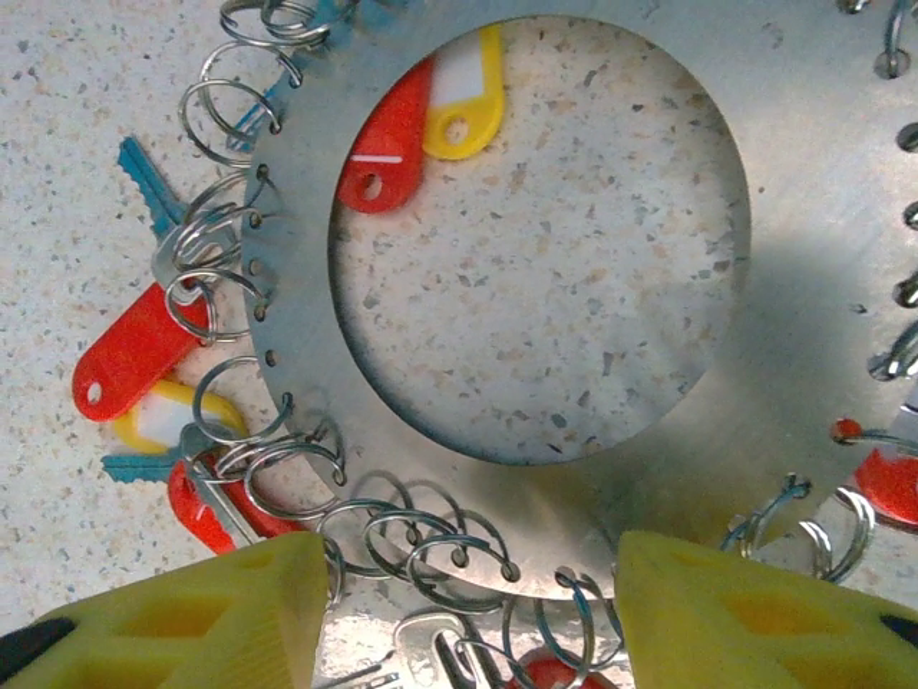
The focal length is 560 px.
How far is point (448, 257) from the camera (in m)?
0.124
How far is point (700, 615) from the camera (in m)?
0.064
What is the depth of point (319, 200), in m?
0.130
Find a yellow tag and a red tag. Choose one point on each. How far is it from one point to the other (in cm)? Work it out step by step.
Yellow tag: pixel (466, 89), depth ≈ 11.9 cm
Red tag: pixel (383, 168), depth ≈ 12.4 cm
Gap in the image plane ≈ 2.4 cm
Depth gap = 12.4 − 11.9 = 0.5 cm
Distance = √(gap in the image plane² + depth gap²) = √(2.4² + 0.5²) = 2.5 cm
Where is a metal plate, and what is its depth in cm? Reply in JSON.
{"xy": [785, 65], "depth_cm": 9.2}
